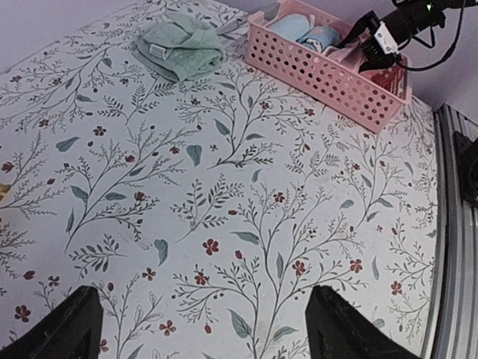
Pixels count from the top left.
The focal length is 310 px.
In this wrist camera shot, should the green towel at (181, 48) be moved to the right or to the left to line up with the gripper?

Right.

With a forward move of 19 cm, do the fingertips end up short of where they'd be level with the green towel at (181, 48)? Return a boolean.

True

Compared with the gripper, is the basket at (370, 97) farther left? Return a boolean.

False

